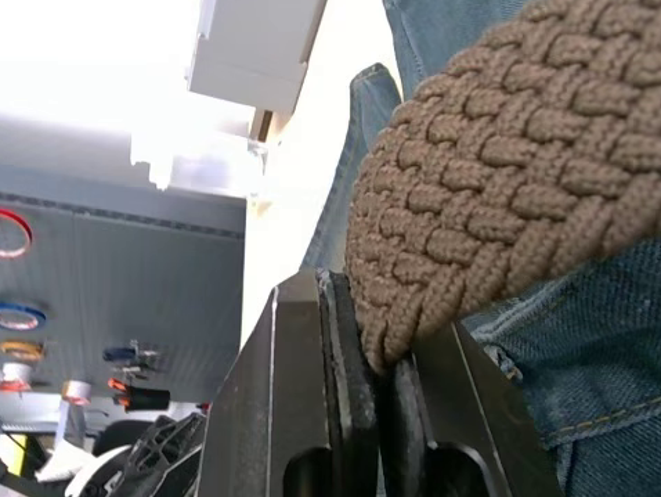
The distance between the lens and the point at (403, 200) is 6.9 centimetres.
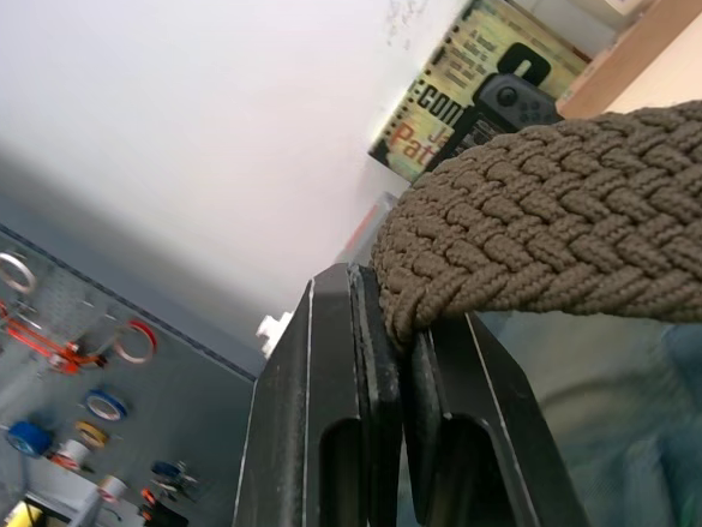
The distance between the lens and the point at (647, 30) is 42.0 centimetres.
